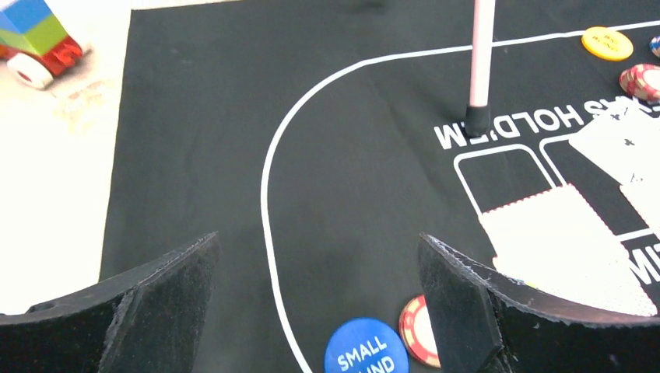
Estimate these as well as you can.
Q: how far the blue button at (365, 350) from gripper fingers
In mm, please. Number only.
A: 85
